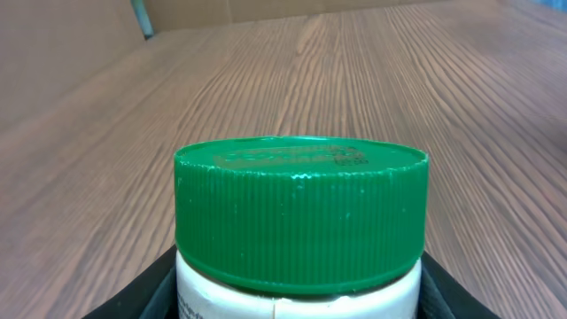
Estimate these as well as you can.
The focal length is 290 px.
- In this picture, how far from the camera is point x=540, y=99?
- Approximately 273 millimetres
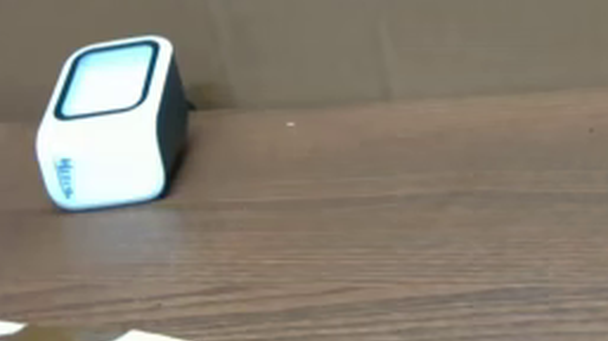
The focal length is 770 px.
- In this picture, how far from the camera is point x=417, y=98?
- Approximately 646 millimetres
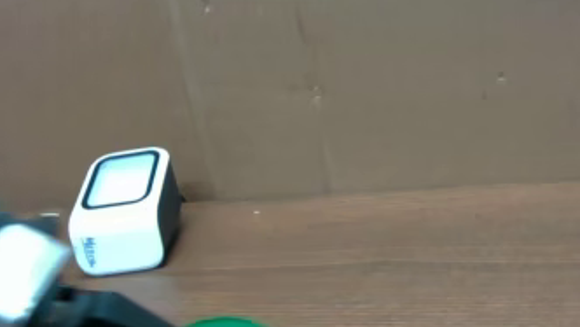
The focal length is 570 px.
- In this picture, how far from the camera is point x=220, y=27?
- Approximately 623 millimetres
